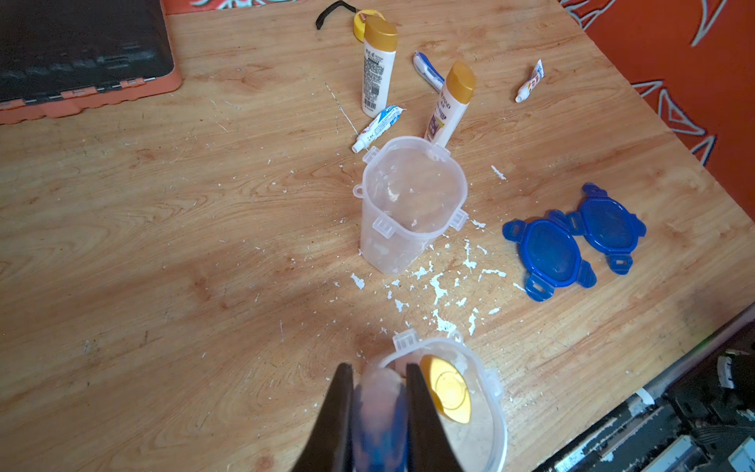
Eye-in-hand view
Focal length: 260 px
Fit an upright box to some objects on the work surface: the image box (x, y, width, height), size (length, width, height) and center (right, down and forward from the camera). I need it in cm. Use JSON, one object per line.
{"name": "toothpaste tube", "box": [352, 105, 52, 48], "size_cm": [9.2, 1.8, 2.0], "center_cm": [-0.1, -14.1, 37.3]}

